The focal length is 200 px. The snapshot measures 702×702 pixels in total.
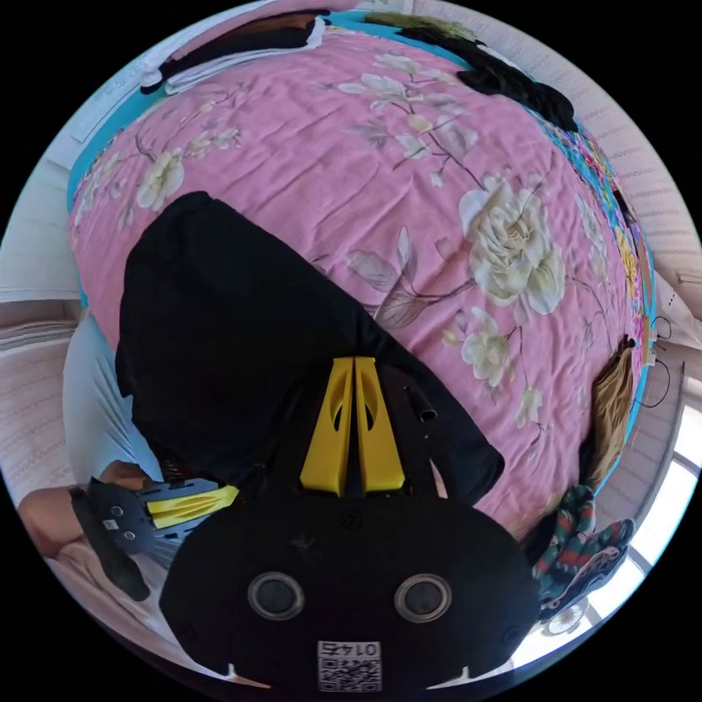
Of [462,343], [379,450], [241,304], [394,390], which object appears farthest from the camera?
[462,343]

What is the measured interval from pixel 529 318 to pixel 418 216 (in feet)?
0.427

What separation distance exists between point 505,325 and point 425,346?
7.7cm

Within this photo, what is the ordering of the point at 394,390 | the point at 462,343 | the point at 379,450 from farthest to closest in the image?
the point at 462,343 > the point at 394,390 > the point at 379,450

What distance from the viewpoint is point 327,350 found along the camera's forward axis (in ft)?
0.405

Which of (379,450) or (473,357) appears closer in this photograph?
(379,450)

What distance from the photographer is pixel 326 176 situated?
0.381 ft

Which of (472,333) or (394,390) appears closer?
(394,390)

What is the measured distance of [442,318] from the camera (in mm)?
135

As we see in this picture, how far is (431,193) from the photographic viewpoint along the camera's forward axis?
126mm

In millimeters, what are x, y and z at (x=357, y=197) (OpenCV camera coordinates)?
(4, -118, 122)

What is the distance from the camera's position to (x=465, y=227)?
0.432 ft

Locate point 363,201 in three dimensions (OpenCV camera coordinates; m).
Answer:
(0.008, -0.114, 0.123)

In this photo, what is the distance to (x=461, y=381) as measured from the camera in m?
0.140

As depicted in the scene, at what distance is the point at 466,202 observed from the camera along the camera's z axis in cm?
12.9

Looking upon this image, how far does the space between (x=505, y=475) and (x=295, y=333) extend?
0.244 metres

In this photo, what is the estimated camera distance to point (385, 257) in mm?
129

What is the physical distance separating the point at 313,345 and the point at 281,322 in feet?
0.080

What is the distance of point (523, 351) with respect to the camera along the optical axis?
0.469 feet

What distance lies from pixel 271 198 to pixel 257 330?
0.097 metres

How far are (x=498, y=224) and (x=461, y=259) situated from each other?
0.211 ft

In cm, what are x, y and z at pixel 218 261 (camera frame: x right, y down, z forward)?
(-9.0, -6.5, 11.0)
